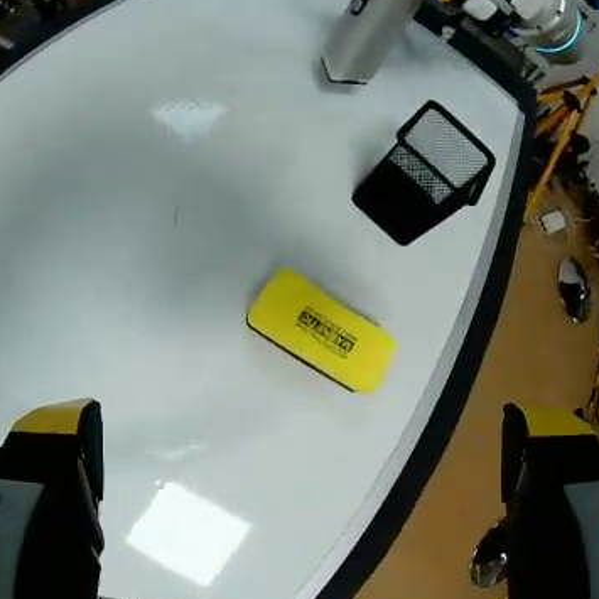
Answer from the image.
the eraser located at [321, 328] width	5.1 cm.
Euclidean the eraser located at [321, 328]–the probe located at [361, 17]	25.5 cm.
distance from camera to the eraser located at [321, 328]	25.3 cm.
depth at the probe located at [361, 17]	25.0 cm.
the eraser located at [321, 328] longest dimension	11.1 cm.
